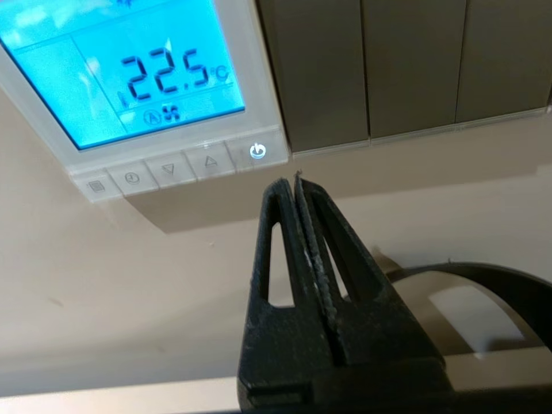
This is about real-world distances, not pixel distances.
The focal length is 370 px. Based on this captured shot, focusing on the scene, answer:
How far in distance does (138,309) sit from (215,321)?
2.08 inches

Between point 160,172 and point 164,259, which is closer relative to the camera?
point 160,172

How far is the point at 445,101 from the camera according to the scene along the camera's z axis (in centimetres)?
12.6

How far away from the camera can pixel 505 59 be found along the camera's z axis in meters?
0.12

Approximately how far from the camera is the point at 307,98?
4.85 inches

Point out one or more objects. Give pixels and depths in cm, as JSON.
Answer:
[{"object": "buttons", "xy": [173, 168], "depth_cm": 13.7}]

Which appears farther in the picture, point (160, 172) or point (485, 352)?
point (485, 352)

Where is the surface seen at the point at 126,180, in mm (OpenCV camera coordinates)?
(-58, -10, 140)

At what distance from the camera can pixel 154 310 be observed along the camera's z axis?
0.24m

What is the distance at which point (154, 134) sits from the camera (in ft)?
0.42

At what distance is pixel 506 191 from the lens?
0.593ft

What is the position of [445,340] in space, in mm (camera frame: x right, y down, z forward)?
(126, 99, 285)

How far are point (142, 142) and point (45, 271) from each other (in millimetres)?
131

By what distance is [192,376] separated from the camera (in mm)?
317

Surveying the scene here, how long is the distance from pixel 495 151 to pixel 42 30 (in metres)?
0.17

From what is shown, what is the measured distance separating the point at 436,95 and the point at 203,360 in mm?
260

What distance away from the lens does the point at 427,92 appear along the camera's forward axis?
0.12 meters
